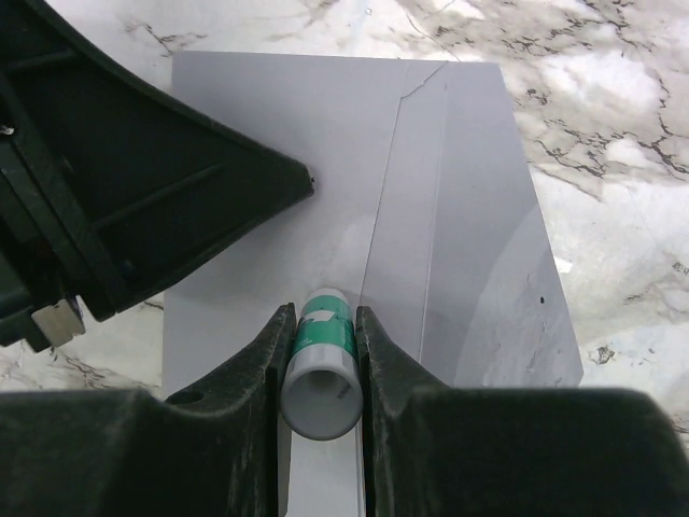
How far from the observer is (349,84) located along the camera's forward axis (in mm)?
165

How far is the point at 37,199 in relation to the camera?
0.315 feet

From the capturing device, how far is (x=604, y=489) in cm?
2.9

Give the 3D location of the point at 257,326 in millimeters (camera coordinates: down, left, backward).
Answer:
(28, 38, -179)

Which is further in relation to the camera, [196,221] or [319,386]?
[196,221]

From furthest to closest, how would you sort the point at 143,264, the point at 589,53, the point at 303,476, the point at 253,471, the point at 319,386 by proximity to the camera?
1. the point at 303,476
2. the point at 589,53
3. the point at 143,264
4. the point at 319,386
5. the point at 253,471

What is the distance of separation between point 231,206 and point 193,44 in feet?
0.26

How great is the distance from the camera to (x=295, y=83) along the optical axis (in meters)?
0.17

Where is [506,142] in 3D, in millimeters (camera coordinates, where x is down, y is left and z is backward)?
(-46, -61, -162)

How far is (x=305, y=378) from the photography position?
0.337 feet

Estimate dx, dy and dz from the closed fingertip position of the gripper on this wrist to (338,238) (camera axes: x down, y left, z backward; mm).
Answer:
(-29, -2, -23)

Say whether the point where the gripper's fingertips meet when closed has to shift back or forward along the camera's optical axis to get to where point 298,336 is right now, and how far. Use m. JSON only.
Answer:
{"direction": "back", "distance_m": 0.027}

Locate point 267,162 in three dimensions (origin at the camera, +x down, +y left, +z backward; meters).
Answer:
(-0.035, 0.028, -0.147)

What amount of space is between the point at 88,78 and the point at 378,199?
102 millimetres

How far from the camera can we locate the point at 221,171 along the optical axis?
0.447ft

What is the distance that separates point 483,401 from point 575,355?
6.26 inches

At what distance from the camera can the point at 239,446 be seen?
0.218ft

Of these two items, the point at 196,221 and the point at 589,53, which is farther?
the point at 589,53

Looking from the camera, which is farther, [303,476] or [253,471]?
[303,476]

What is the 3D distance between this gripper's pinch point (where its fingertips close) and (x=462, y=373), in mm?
64

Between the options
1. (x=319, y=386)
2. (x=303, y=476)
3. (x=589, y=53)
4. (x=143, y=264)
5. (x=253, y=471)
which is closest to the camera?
(x=253, y=471)

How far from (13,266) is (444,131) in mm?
141

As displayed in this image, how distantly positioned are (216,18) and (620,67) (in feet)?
0.51

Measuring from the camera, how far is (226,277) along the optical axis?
178 mm

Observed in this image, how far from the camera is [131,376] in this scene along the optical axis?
189 millimetres

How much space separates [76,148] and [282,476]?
10.0 centimetres

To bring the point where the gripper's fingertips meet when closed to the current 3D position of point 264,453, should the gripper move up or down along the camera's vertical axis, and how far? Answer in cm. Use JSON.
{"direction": "down", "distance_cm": 1.9}
